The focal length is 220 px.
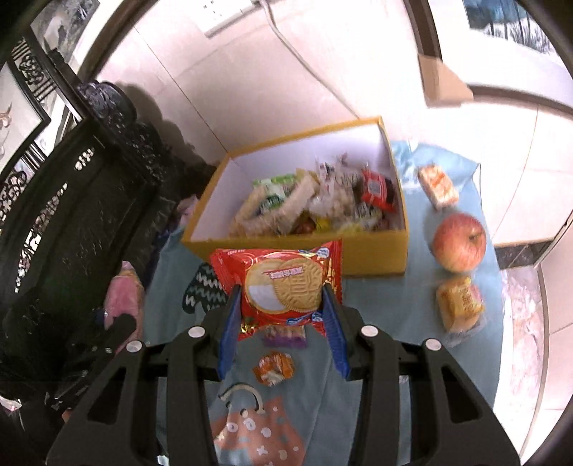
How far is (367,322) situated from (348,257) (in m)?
0.10

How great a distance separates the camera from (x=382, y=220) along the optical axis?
0.31m

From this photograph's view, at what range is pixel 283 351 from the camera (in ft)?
0.94

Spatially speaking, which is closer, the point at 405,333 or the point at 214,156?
the point at 405,333

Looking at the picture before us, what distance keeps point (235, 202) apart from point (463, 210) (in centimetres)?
44.2

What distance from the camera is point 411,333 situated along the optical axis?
228mm

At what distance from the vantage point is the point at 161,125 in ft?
1.53

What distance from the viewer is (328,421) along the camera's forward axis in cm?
20.4

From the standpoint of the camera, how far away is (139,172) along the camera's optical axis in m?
0.49

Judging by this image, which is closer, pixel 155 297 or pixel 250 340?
pixel 250 340

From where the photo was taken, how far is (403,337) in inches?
9.06

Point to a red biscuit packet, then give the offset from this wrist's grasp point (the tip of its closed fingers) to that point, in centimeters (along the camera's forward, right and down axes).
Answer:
(281, 286), offset (-1.5, -0.2, -0.9)

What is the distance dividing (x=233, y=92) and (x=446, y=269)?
49.2 cm

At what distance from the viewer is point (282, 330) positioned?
0.986 feet

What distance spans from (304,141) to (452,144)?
0.34 metres

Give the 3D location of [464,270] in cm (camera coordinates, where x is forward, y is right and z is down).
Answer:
(20.9, 23.2, 4.6)

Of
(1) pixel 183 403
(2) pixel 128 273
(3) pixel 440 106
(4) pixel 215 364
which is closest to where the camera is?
(1) pixel 183 403

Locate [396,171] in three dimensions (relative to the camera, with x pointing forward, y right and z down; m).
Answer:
(0.234, 0.136, -0.076)

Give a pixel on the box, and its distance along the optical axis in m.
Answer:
[376, 256], 0.239 m
